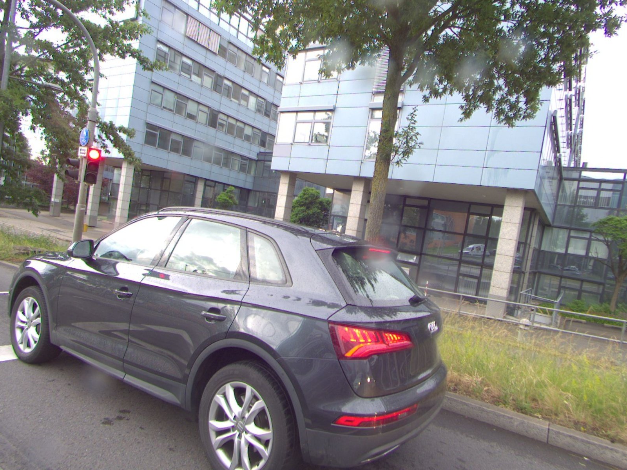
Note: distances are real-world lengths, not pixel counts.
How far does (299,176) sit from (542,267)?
19.0m

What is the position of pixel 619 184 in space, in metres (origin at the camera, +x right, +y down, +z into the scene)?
(20.75, -3.29, 25.99)

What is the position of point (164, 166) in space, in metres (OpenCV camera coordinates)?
(-13.42, -5.92, 35.25)

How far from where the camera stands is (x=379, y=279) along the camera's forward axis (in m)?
3.35

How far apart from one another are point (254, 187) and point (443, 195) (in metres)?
27.4

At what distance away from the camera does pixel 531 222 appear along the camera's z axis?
20.8 meters

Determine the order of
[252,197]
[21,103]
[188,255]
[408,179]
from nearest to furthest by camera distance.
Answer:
[188,255]
[21,103]
[408,179]
[252,197]

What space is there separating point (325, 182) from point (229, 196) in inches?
586

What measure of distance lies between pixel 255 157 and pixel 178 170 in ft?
34.0

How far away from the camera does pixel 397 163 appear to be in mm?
6193

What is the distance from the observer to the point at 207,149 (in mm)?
39032

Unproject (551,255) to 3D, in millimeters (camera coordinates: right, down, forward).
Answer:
(17245, 1459, 27755)

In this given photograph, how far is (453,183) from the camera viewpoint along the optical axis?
1704 centimetres

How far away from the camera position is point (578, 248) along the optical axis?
88.3 ft

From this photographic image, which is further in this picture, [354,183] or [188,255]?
[354,183]

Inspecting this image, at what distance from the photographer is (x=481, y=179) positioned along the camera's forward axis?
16.4m

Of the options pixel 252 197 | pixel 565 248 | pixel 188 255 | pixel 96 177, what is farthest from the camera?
pixel 252 197

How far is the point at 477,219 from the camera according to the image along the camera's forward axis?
2599 cm

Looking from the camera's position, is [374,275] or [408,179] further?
[408,179]

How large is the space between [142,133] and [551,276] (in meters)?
34.1

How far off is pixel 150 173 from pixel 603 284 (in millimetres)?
42174

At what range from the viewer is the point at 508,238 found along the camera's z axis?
16.1 m
